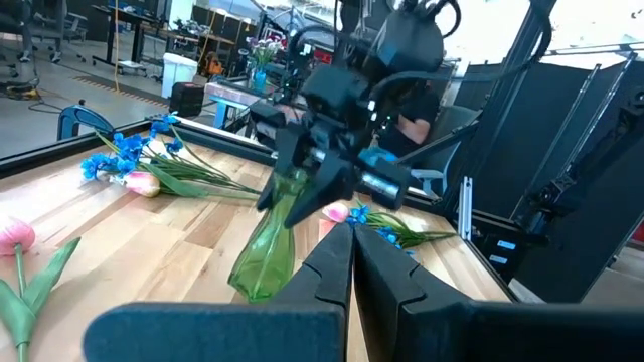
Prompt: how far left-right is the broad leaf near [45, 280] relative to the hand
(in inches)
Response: For the fingers to line up with the broad leaf near [45, 280], the hand should shift 10 inches left.

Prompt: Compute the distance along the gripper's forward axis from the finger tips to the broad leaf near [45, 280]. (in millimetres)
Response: Along the gripper's pointing direction, the broad leaf near [45, 280] lies ahead of the fingertips by 130 millimetres.

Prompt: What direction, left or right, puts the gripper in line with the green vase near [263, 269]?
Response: With the gripper as reference, the green vase near [263, 269] sits to the left.

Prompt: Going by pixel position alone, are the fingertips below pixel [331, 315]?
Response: No.

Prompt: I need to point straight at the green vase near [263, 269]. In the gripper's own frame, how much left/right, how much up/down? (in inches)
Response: To line the gripper up with the green vase near [263, 269] in its own frame, it should move 2 inches left and 4 inches down.

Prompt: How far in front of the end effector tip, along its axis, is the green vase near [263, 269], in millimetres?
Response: The approach depth from the fingertips to the green vase near [263, 269] is about 141 millimetres.

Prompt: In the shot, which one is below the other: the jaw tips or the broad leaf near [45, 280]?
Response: In the shot, the broad leaf near [45, 280] is below the jaw tips.

